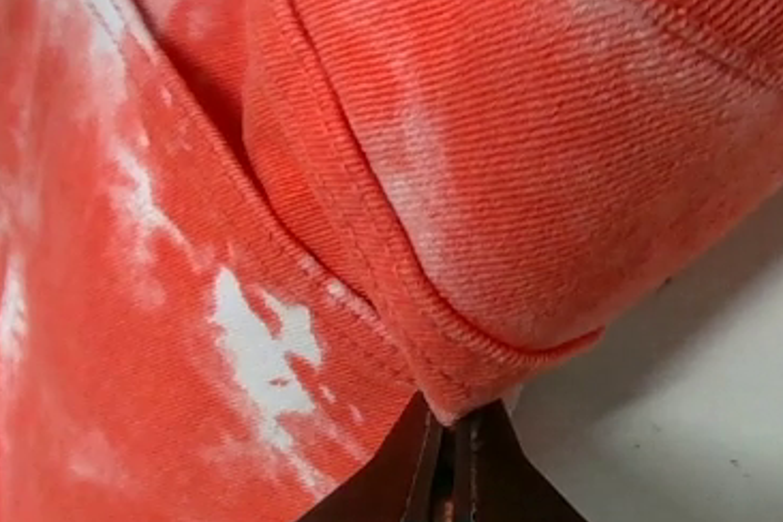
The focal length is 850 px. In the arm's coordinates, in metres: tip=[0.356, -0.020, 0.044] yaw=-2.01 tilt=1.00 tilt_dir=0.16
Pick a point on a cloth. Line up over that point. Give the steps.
Cloth: at (373, 75)
Where the gripper would land: (519, 388)
Offset right in the picture: about 0.025 m (measured in the arm's xy plane; from this camera angle, the point appears left of the landing spot)
Offset up in the picture: about 0.049 m
Picture right, in the arm's axes = (cos(yaw), sin(yaw)) = (cos(-2.01), sin(-2.01)) = (-0.425, -0.905)
Picture up, in the arm's axes = (-sin(yaw), cos(yaw)) = (0.905, -0.425)
Move = offset right * picture right + offset up * picture up = 0.025 * (-0.425, -0.905) + 0.049 * (0.905, -0.425) = (0.034, -0.043) m
New position = tip + move = (0.356, -0.020) + (0.034, -0.043) = (0.390, -0.063) m
Length of the move = sqrt(0.034^2 + (-0.043)^2) = 0.055 m
Lined up to begin with (within 0.02 m)? 0.055 >= 0.02, so no
